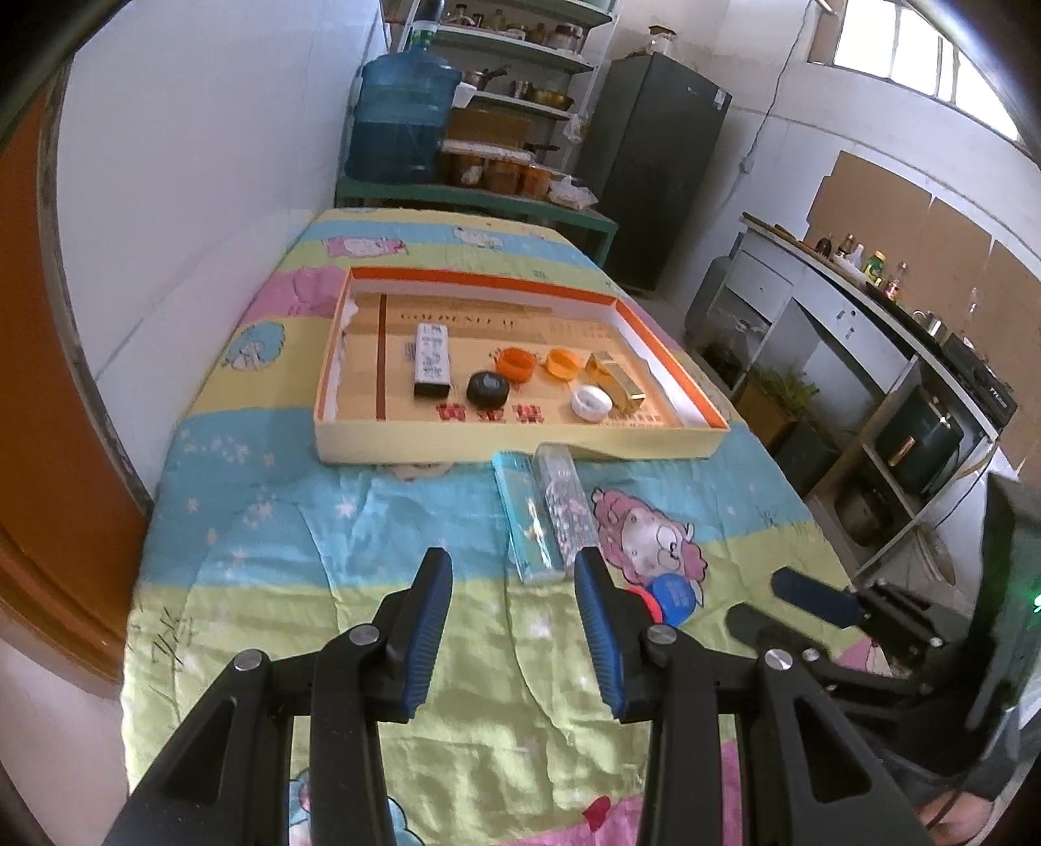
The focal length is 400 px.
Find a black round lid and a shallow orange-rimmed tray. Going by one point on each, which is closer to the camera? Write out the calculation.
Black round lid: pixel (486, 389), depth ≈ 27.3 cm
Shallow orange-rimmed tray: pixel (388, 427), depth ≈ 20.0 cm
Compare the depths: 20.0 < 27.3
Closer to the camera: shallow orange-rimmed tray
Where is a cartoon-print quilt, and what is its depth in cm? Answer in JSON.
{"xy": [269, 547], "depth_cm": 16.6}
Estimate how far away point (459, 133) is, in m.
0.855
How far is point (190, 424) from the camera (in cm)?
19.8
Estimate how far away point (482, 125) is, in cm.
85.4
